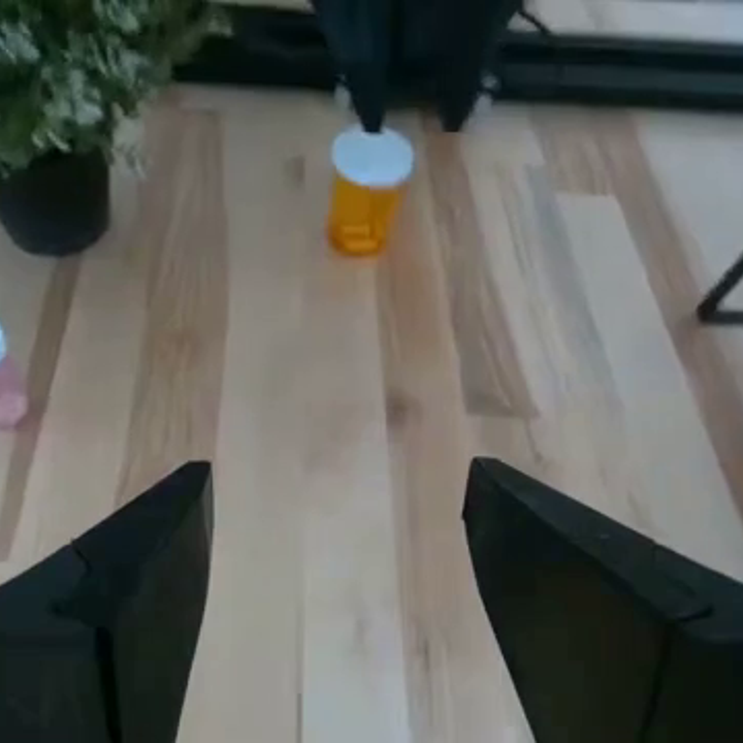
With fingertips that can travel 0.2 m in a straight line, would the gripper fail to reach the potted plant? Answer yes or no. yes
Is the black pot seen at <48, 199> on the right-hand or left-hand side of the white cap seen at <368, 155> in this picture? left
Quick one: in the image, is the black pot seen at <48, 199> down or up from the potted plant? down
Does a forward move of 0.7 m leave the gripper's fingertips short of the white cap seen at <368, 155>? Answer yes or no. no
